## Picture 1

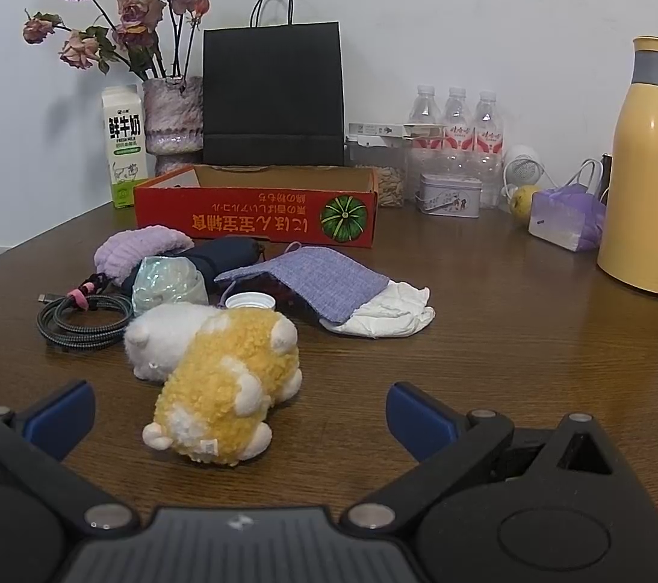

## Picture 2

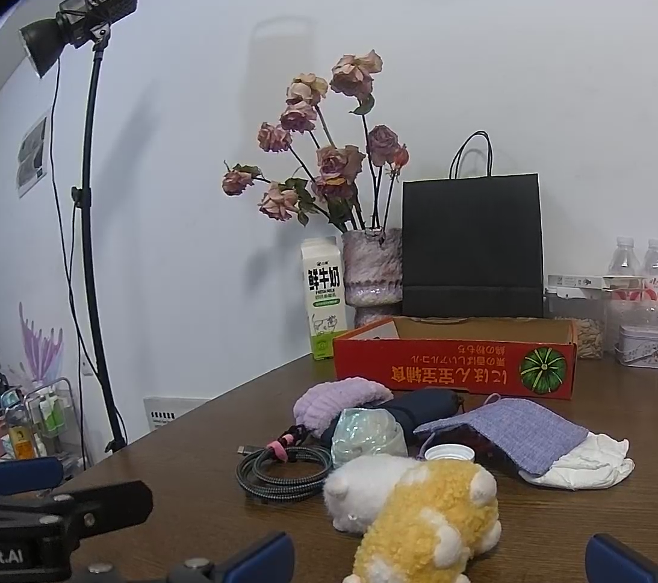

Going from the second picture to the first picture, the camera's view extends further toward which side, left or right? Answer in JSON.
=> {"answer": "right"}
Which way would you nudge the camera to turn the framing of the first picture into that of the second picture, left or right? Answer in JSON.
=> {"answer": "left"}
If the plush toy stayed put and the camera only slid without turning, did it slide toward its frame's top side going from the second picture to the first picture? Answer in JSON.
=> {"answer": "no"}
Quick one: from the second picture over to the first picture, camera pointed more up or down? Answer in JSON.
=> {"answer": "down"}
